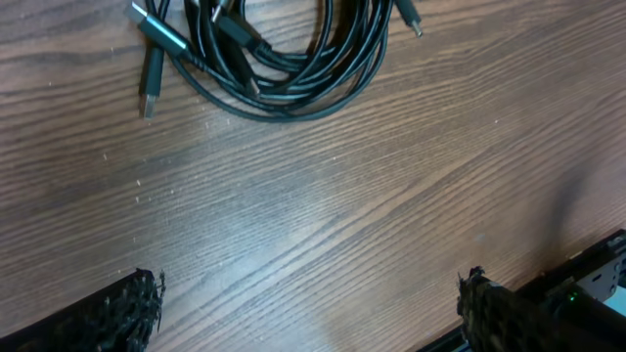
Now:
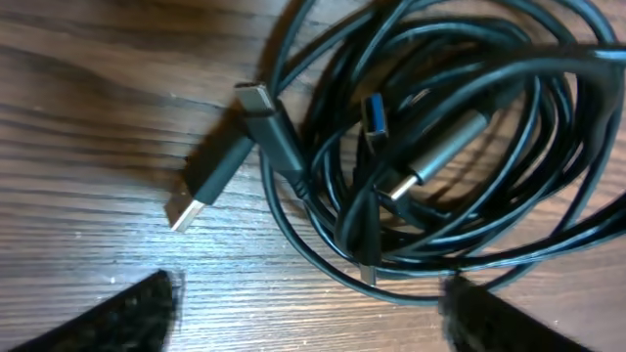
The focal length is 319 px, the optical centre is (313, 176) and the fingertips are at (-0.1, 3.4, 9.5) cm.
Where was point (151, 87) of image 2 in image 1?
[98, 48]
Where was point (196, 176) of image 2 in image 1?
[143, 85]
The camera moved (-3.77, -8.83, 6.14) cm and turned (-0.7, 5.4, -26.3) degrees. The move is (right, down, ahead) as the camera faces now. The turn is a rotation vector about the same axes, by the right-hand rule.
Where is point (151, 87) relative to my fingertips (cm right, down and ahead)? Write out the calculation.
Match in image 1: (98, 48)
Lens distortion: small
Without the rotation = (98, 48) rotated by (0.7, -5.4, 26.3) degrees = (139, -59)
Parallax in y = -59 - 87 = -146 px
Pixels from centre = -59 - 176 = -235 px
Depth = (focal length * move down - pixels from centre * move ahead) / parallax = (319 * (-8.83) - (-235) * 6.14) / (-146) = (-2816.77 - (-1442.9)) / (-146) = -1373.87 / (-146) = 9.4 cm
Right of the camera = (x - centre x) * depth / focal length = (151 - 313) * 9.4 / 319 = -4.8 cm
Down from the camera = (y - centre y) * depth / focal length = (87 - 176) * 9.4 / 319 = -2.6 cm
From the fingertips = (right, down, depth) - fingertips = (-4.8, -2.6, 9.4) - (-0.1, 3.4, 9.5) = (-4.7, -6.0, -0.1) cm
If I closed now, would that point be between the fingertips? no
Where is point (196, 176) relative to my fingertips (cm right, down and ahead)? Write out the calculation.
Match in image 1: (143, 85)
Lens distortion: small
Without the rotation = (143, 85) rotated by (0.7, -5.4, 26.3) degrees = (166, 0)
Parallax in y = 0 - 176 = -176 px
Pixels from centre = 0 - 176 = -176 px
Depth = (focal length * move down - pixels from centre * move ahead) / parallax = (319 * (-8.83) - (-176) * 6.14) / (-176) = (-2816.77 - (-1080.64)) / (-176) = -1736.13 / (-176) = 9.9 cm
Right of the camera = (x - centre x) * depth / focal length = (196 - 313) * 9.9 / 319 = -3.6 cm
Down from the camera = (y - centre y) * depth / focal length = (176 - 176) * 9.9 / 319 = 0.0 cm
From the fingertips = (right, down, depth) - fingertips = (-3.6, 0.0, 9.9) - (-0.1, 3.4, 9.5) = (-3.5, -3.4, 0.4) cm
If I closed now, would that point be between the fingertips? no
